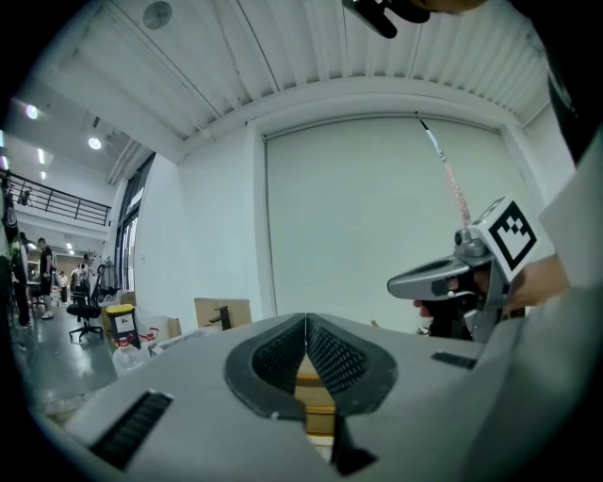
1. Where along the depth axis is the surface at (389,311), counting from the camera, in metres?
0.868 m.
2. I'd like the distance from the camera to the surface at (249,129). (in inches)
48.0 in.
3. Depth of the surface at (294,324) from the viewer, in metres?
0.090 m.
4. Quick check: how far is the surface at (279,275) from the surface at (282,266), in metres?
0.071 m.
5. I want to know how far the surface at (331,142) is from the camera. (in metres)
1.183 m.
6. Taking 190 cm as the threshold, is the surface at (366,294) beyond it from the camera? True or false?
False.
